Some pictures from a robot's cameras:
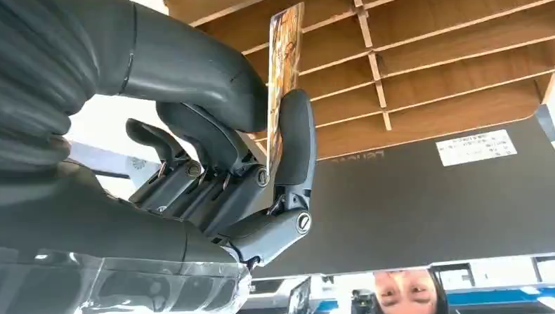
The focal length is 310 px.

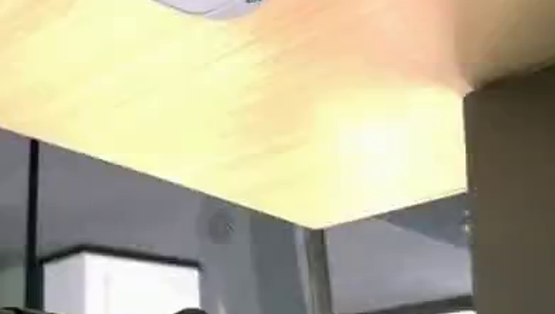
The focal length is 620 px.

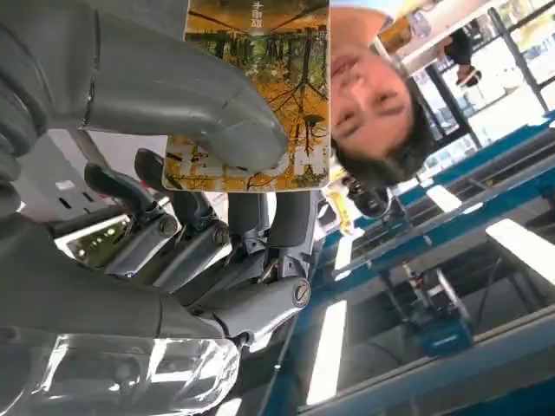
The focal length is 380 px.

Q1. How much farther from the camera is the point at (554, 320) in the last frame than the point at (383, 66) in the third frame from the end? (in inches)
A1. 57.6 inches

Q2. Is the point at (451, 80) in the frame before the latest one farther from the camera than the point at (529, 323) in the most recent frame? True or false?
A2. false

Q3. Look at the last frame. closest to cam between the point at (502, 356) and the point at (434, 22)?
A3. the point at (502, 356)

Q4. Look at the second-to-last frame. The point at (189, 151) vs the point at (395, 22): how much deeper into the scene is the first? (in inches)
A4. about 5.6 inches

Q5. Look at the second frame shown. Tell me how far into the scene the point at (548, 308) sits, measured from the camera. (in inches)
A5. about 12.7 inches

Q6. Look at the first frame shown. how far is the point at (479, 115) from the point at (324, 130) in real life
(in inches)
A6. about 4.5 inches

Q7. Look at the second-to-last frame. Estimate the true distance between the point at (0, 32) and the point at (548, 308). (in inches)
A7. about 12.8 inches

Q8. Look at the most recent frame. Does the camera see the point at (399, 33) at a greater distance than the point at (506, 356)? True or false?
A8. true

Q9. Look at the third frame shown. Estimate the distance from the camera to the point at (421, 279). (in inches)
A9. about 65.4 inches

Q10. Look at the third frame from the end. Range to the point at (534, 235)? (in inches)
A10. about 10.2 inches

